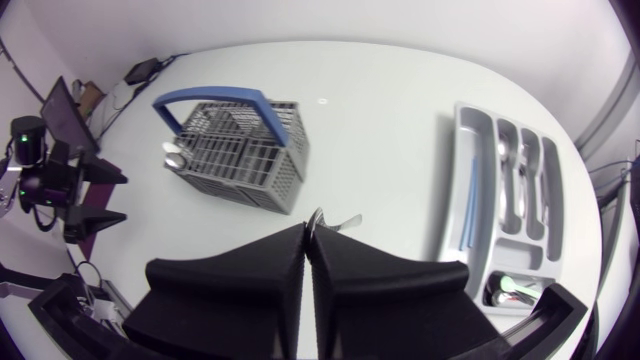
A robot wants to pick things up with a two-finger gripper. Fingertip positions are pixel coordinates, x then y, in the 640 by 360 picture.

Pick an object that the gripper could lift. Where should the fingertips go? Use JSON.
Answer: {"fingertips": [[337, 229], [370, 214]]}

